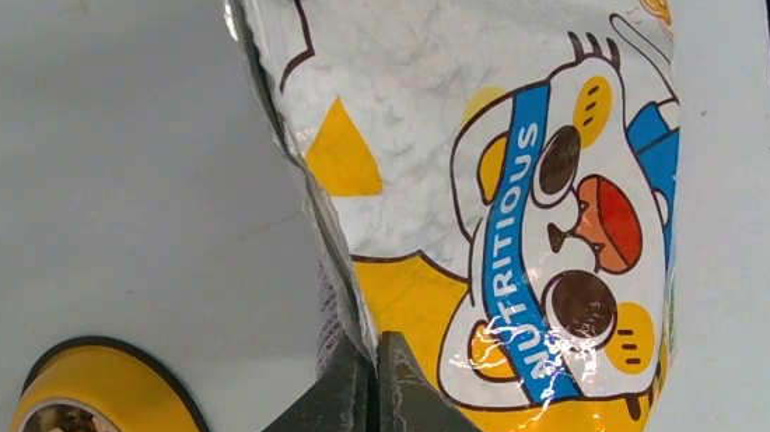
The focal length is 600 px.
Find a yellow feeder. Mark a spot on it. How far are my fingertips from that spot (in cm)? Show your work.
Where the fingertips would meet: at (376, 340), depth ~ 14.9 cm
Yellow feeder: at (95, 375), depth ~ 48.7 cm
Forward = object depth - fingertip depth = 48.7 - 14.9 = 33.8 cm
Right of the fingertips ~ -23.4 cm
Down from the fingertips ~ 6.9 cm
Straight-line distance = sqrt(forward**2 + right**2 + down**2) = sqrt(33.8**2 + (-23.4)**2 + 6.9**2) = 41.7 cm
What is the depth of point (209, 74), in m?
0.425
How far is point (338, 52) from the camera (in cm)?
13.0
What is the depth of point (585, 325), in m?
0.192
